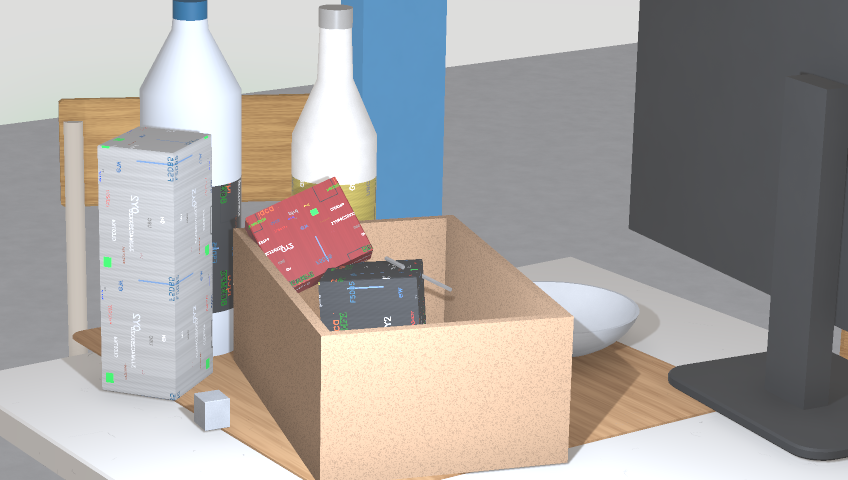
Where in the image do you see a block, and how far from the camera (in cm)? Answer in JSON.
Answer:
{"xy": [211, 410], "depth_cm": 177.6}

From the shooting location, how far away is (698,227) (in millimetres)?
1984

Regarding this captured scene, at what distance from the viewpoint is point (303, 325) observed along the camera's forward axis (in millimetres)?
1690

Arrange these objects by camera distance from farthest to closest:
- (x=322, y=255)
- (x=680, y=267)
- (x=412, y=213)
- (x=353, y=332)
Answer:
1. (x=680, y=267)
2. (x=412, y=213)
3. (x=322, y=255)
4. (x=353, y=332)

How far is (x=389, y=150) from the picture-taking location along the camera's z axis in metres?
4.499

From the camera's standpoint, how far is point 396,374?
1.665 meters

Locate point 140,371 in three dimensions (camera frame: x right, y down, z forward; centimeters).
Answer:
(-23.7, 11.0, 184.7)

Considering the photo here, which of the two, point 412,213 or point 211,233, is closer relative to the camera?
point 211,233

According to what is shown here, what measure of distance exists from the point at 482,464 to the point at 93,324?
3283 millimetres

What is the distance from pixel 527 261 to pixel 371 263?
11.739 ft

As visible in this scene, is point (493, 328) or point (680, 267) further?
point (680, 267)

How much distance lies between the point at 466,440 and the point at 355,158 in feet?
1.136

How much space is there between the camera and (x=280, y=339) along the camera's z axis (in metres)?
1.767

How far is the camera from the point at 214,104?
1892 mm

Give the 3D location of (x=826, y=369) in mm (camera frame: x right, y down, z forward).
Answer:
(332, 107, 1826)

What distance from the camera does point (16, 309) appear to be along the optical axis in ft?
16.367

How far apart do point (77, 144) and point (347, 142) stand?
1332 mm

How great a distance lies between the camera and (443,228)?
1963 mm
